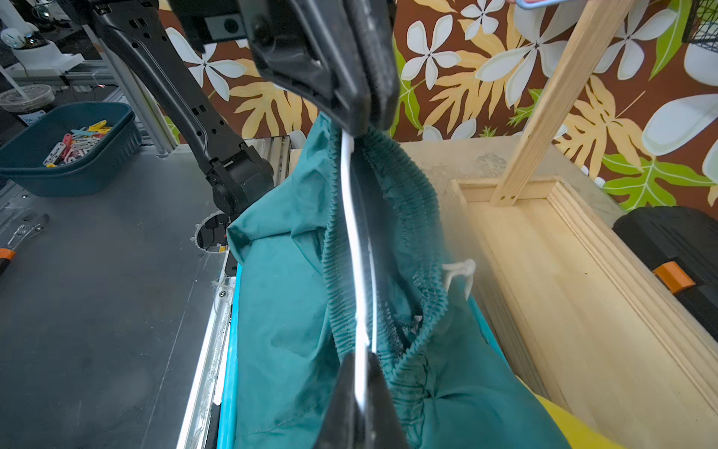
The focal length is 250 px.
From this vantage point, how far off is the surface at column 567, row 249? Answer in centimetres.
45.2 cm.
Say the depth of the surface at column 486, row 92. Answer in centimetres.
68.2 cm.
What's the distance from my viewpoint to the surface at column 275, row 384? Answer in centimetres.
18.7 cm.
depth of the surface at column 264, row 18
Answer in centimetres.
9.8 cm.
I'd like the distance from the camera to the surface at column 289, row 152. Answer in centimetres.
65.4 cm.
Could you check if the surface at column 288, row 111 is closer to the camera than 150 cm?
Yes.
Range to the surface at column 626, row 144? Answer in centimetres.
54.7 cm.
